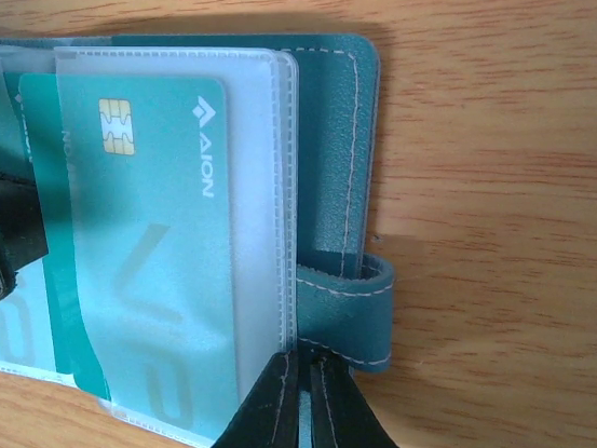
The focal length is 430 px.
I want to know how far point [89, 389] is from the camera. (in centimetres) ~12.0 centimetres
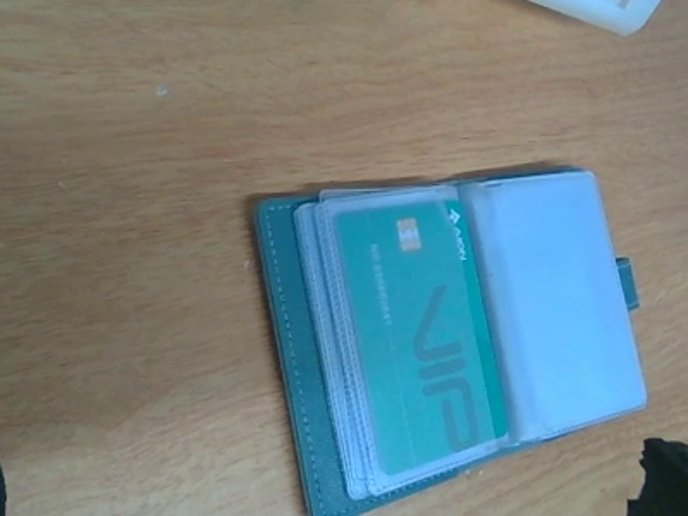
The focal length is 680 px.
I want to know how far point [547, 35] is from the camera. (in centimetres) ~30.2 centimetres
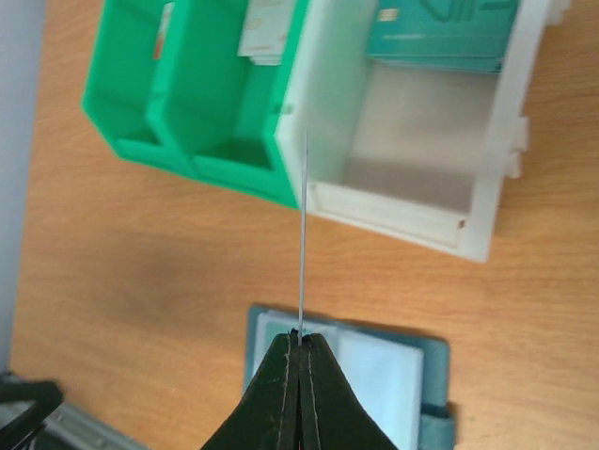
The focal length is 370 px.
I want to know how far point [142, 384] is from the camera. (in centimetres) ~38.4 centimetres
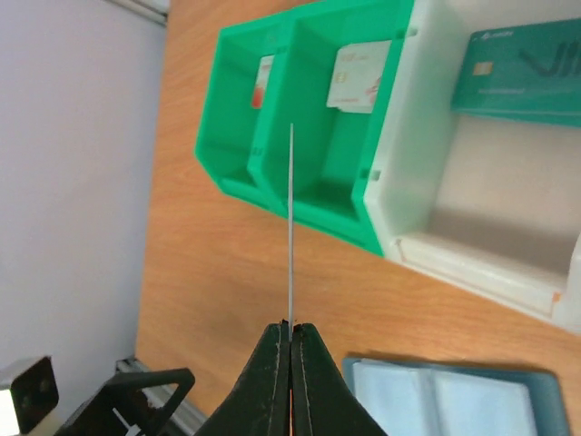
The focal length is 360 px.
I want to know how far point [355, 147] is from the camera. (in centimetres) ~33.2 centimetres
